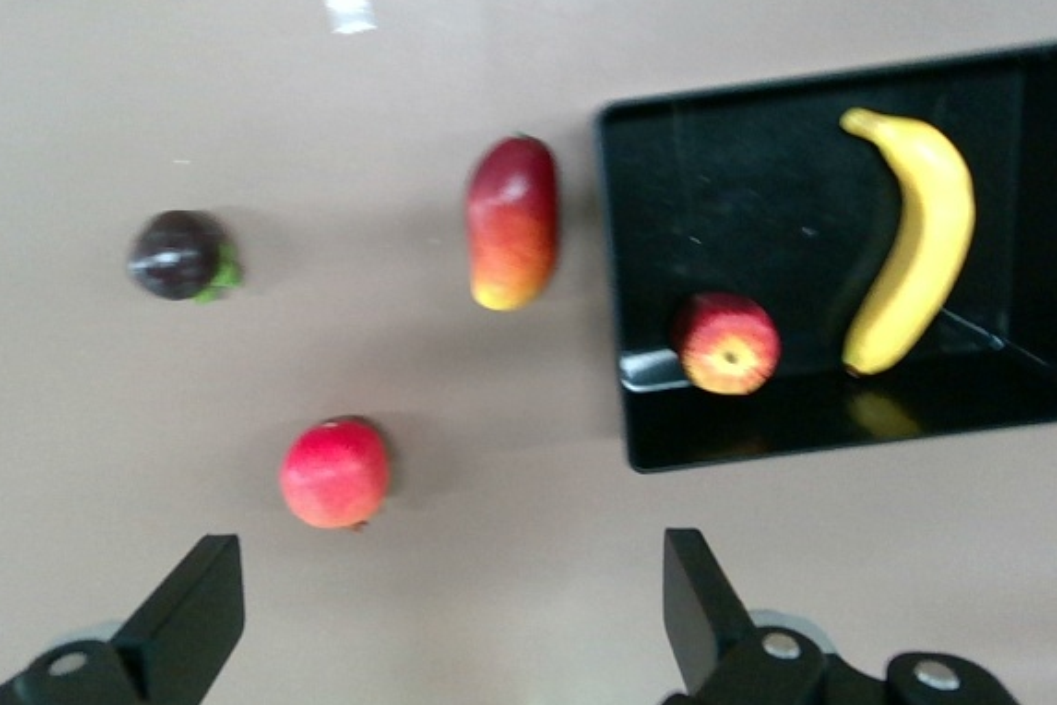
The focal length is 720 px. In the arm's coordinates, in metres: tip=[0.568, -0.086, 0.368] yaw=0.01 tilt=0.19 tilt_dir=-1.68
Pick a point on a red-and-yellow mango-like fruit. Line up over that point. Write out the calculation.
Red-and-yellow mango-like fruit: at (513, 222)
Spot straight below the gripper: (496, 240)
Gap right in the image ≈ 0.012 m
Gap up in the image ≈ 0.013 m
Image right, in the arm's axes = (cos(yaw), sin(yaw)) = (cos(0.01), sin(0.01)) = (1.000, 0.010)
Image up, in the arm's axes = (-sin(yaw), cos(yaw)) = (-0.010, 1.000)
Move = gap right × image right + gap up × image up = 0.012 × (1.000, 0.010) + 0.013 × (-0.010, 1.000) = (0.012, 0.013) m
Goal = tip + move = (0.568, -0.086) + (0.012, 0.013) = (0.580, -0.073) m
Distance to move = √(0.012² + 0.013²) = 0.018 m
Lined up already (within 0.02 m)? 0.018 < 0.02, so yes
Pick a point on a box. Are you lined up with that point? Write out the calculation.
Box: at (736, 196)
Spot straight below the gripper: (496, 240)
Gap right in the image ≈ 0.174 m
Gap up in the image ≈ 0.016 m
Image right, in the arm's axes = (cos(yaw), sin(yaw)) = (cos(0.01), sin(0.01)) = (1.000, 0.010)
Image up, in the arm's axes = (-sin(yaw), cos(yaw)) = (-0.010, 1.000)
Move = gap right × image right + gap up × image up = 0.174 × (1.000, 0.010) + 0.016 × (-0.010, 1.000) = (0.174, 0.018) m
Goal = tip + move = (0.568, -0.086) + (0.174, 0.018) = (0.742, -0.068) m
Distance to move = √(0.174² + 0.018²) = 0.175 m
Lined up (within 0.02 m)? 0.175 ≥ 0.02, so no
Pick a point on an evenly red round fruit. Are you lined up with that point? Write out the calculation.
Evenly red round fruit: at (332, 473)
Spot straight below the gripper: (496, 240)
Gap right in the image ≈ -0.120 m
Gap up in the image ≈ -0.168 m
Image right, in the arm's axes = (cos(yaw), sin(yaw)) = (cos(0.01), sin(0.01)) = (1.000, 0.010)
Image up, in the arm's axes = (-sin(yaw), cos(yaw)) = (-0.010, 1.000)
Move = gap right × image right + gap up × image up = -0.120 × (1.000, 0.010) + (-0.168) × (-0.010, 1.000) = (-0.118, -0.169) m
Goal = tip + move = (0.568, -0.086) + (-0.118, -0.169) = (0.450, -0.255) m
Distance to move = √((-0.118)² + (-0.169)²) = 0.206 m
Lined up (within 0.02 m)? 0.206 ≥ 0.02, so no
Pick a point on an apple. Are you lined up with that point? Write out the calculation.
Apple: at (727, 344)
Spot straight below the gripper: (496, 240)
Gap right in the image ≈ 0.157 m
Gap up in the image ≈ -0.075 m
Image right, in the arm's axes = (cos(yaw), sin(yaw)) = (cos(0.01), sin(0.01)) = (1.000, 0.010)
Image up, in the arm's axes = (-sin(yaw), cos(yaw)) = (-0.010, 1.000)
Move = gap right × image right + gap up × image up = 0.157 × (1.000, 0.010) + (-0.075) × (-0.010, 1.000) = (0.158, -0.073) m
Goal = tip + move = (0.568, -0.086) + (0.158, -0.073) = (0.726, -0.159) m
Distance to move = √(0.158² + (-0.073)²) = 0.174 m
Lined up (within 0.02 m)? 0.174 ≥ 0.02, so no
